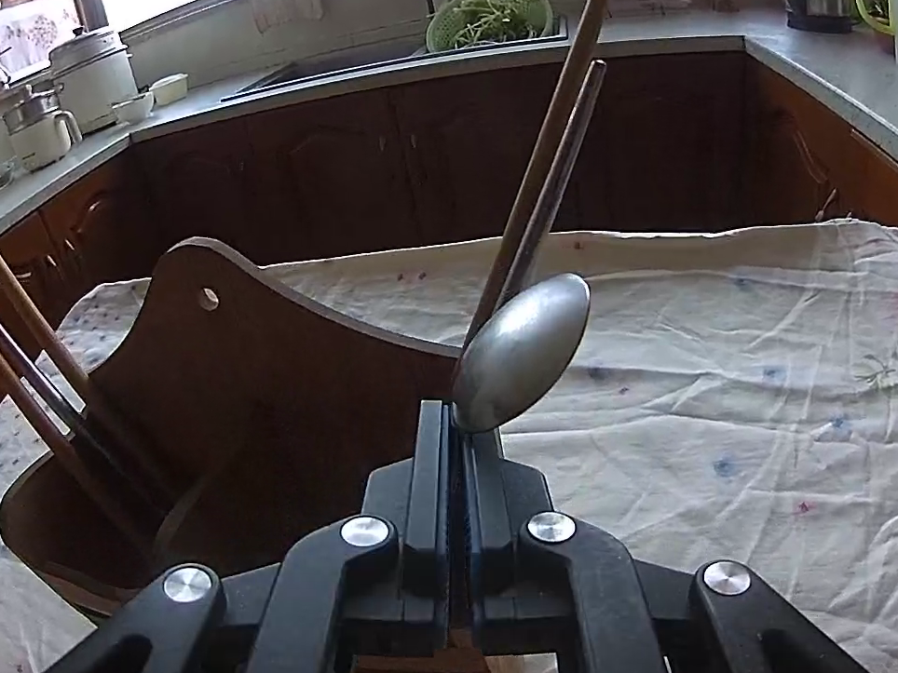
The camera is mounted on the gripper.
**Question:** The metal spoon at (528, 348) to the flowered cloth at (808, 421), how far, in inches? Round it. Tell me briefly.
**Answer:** The distance from the metal spoon at (528, 348) to the flowered cloth at (808, 421) is 10 in.

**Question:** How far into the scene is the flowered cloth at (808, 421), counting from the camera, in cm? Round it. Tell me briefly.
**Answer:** Looking through the camera, the flowered cloth at (808, 421) is about 26 cm away.

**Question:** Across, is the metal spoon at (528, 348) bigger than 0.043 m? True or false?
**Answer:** false

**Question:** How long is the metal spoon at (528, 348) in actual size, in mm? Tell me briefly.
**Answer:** The length of the metal spoon at (528, 348) is about 38 mm.

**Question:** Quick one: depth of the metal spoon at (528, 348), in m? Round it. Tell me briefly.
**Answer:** The estimated depth of the metal spoon at (528, 348) from the camera is 0.10 m.

